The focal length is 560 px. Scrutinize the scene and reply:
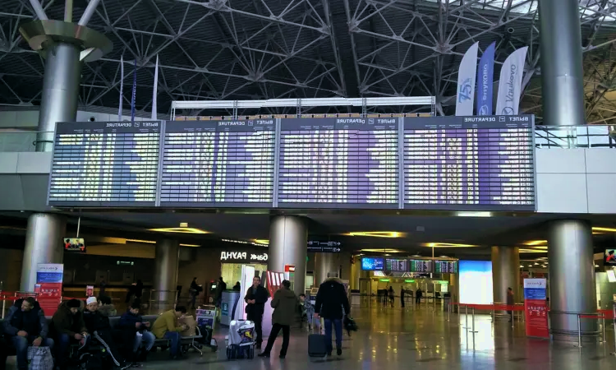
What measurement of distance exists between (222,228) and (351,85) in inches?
628

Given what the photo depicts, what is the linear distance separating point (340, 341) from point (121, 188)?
308 inches

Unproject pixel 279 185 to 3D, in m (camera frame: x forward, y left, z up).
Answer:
(14.70, 0.75, -0.01)

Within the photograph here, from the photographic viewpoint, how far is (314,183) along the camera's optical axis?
575 inches

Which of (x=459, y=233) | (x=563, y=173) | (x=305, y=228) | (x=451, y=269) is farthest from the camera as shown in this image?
(x=451, y=269)

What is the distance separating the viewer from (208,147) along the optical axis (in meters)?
15.1

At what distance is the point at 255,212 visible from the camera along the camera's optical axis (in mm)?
15836

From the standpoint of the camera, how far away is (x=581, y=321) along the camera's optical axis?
14758 mm

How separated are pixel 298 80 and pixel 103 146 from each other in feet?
64.4

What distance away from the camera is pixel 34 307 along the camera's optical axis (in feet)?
28.2

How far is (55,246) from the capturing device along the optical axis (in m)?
17.6

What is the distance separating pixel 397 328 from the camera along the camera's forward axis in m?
18.2

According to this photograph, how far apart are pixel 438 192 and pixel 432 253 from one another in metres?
22.7

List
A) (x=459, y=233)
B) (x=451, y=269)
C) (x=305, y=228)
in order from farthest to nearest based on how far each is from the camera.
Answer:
1. (x=451, y=269)
2. (x=459, y=233)
3. (x=305, y=228)

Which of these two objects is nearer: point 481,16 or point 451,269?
point 481,16

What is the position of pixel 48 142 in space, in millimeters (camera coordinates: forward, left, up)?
(16656, 7765, 1268)

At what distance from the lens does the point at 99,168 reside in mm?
15562

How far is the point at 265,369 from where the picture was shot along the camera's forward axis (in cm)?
916

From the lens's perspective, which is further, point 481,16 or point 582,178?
point 481,16

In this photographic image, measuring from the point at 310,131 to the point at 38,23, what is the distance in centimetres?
944

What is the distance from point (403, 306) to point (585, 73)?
1850 cm

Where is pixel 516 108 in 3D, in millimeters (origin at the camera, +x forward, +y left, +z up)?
(16031, -6005, 2215)
